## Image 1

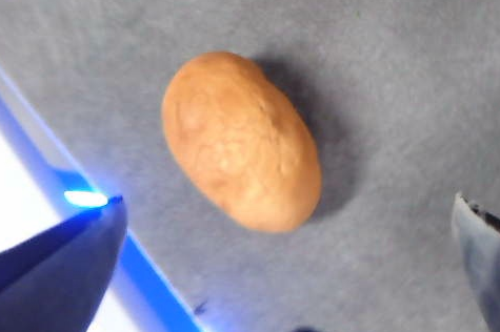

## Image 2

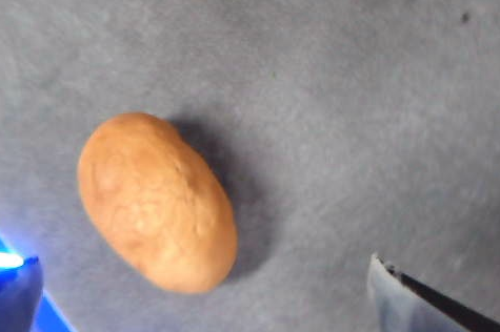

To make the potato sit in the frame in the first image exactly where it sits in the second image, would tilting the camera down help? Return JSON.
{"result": "no"}
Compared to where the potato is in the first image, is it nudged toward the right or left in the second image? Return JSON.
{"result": "left"}
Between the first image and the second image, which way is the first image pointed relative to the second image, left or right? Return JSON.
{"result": "left"}
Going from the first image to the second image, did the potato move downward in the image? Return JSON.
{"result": "yes"}
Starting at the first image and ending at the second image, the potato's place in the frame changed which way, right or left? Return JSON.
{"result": "left"}
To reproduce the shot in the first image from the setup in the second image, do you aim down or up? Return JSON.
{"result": "down"}
